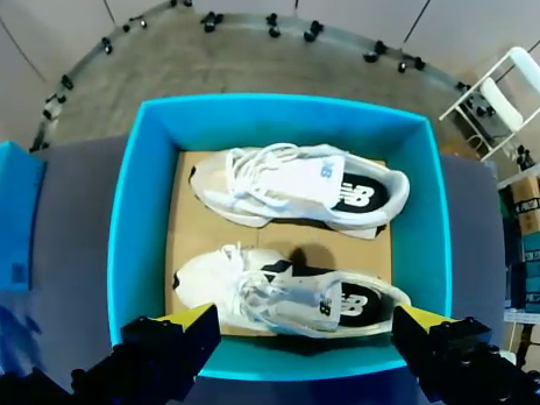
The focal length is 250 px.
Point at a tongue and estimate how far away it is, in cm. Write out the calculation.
Pixel: (312, 179)
Endpoints: (261, 181), (341, 181)
Apparent size = 341 - 261 = 80 px
Physical size: about 9.1 cm
Distance = focal length * physical size / apparent size = 250 * 9.1 / 80 = 28.4 cm
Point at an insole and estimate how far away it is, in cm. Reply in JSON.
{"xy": [364, 194], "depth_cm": 33.9}
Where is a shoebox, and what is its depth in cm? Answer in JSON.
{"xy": [163, 228], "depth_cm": 32.0}
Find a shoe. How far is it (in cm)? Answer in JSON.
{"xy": [253, 187], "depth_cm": 27.1}
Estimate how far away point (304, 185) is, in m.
0.264
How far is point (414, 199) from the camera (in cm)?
31.7
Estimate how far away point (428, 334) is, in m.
0.076
